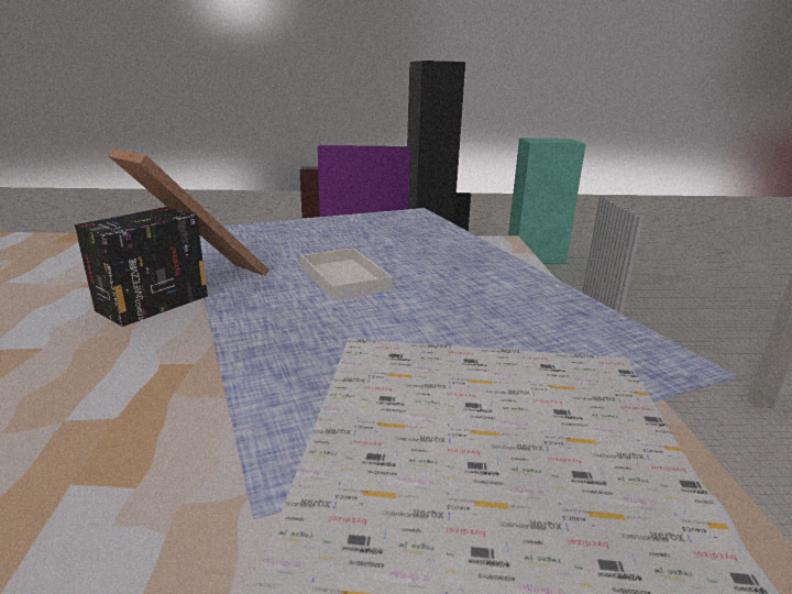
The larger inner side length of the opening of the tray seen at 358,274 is 8.9 cm.
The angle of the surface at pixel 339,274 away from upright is 90 degrees.
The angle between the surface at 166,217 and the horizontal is 2 degrees.
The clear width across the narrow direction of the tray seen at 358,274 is 5.6 cm.
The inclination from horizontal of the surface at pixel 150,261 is 90 degrees.
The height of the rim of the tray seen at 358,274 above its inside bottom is 1.2 cm.
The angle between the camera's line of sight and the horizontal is 24 degrees.
